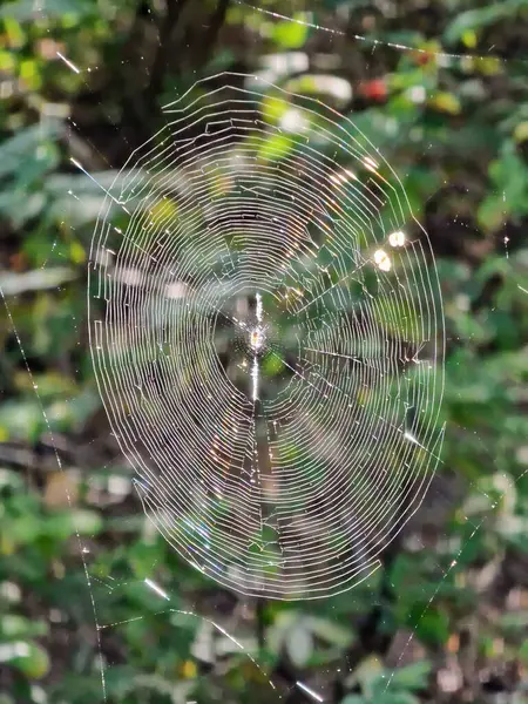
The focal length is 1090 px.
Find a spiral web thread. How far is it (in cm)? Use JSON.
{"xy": [268, 338], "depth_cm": 52.2}
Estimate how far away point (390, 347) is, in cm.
48.5
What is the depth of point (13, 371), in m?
0.502
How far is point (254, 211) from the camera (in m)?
0.491
